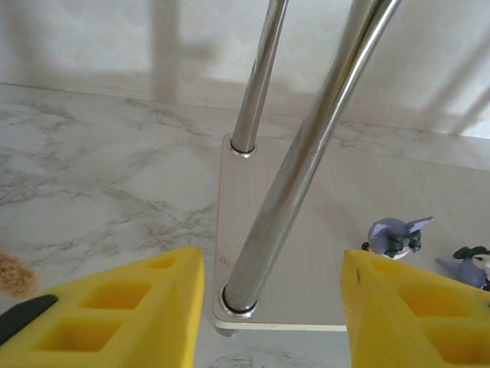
Drawing a vertical divider line midway between the purple-and-white figurine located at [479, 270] and the brown teddy bear, which side of it is the brown teddy bear on, left or right?
left

Suppose the purple-and-white figurine is to be moved into the brown teddy bear's column of the photo. Is the needed shift toward the right?
no

